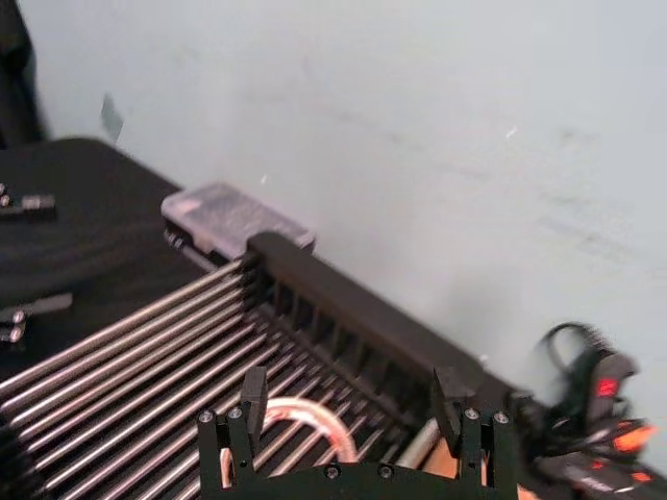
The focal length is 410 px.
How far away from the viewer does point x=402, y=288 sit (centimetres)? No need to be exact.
The camera is 40cm from point x=402, y=288.
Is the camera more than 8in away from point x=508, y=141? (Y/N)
Y.
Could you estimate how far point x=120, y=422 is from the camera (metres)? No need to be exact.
Depth: 0.29m.
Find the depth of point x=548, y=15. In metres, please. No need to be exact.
Somewhere near 0.24m.
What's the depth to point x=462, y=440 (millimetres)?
Roughly 147mm from the viewpoint.
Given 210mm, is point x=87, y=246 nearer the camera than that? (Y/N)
N.
